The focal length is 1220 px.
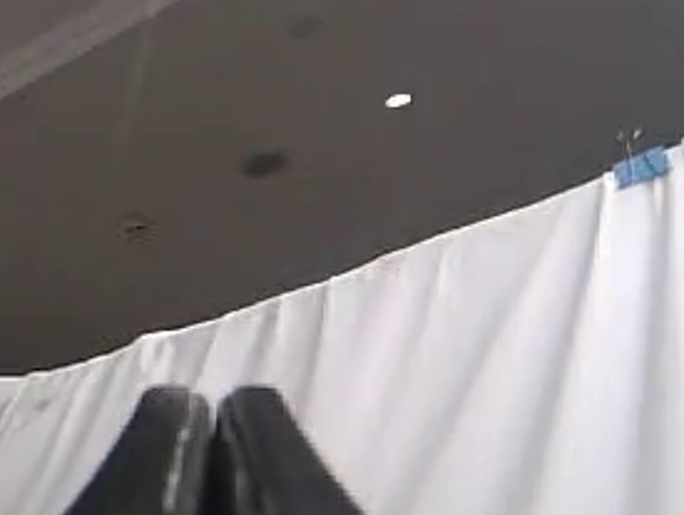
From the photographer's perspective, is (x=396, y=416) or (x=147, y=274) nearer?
(x=396, y=416)

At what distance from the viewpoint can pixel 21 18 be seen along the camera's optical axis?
105.12 inches

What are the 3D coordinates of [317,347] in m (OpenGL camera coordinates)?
(-0.022, -0.077, -1.062)

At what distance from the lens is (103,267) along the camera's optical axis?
3389mm

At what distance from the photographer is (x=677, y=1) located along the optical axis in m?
2.65

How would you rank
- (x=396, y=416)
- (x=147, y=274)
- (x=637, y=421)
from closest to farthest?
(x=637, y=421) → (x=396, y=416) → (x=147, y=274)

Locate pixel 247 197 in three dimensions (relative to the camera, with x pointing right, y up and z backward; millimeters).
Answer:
(-243, 154, -3150)

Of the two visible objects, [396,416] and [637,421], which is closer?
[637,421]

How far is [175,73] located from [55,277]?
99.6cm

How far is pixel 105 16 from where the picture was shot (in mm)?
2481

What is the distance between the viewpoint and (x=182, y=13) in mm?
2446

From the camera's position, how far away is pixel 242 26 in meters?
2.52

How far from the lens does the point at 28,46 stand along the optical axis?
8.416 ft

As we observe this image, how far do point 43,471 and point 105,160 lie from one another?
183.0cm

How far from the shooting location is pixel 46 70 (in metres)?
2.54

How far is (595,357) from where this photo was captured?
0.91m

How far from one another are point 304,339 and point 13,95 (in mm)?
1727

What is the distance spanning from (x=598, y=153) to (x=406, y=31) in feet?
2.57

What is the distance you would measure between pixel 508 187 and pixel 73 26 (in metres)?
1.29

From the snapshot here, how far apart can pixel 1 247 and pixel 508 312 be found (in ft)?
8.12

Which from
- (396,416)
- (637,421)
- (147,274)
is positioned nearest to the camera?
(637,421)

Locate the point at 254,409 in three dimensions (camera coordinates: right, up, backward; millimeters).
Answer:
(-8, -13, -109)
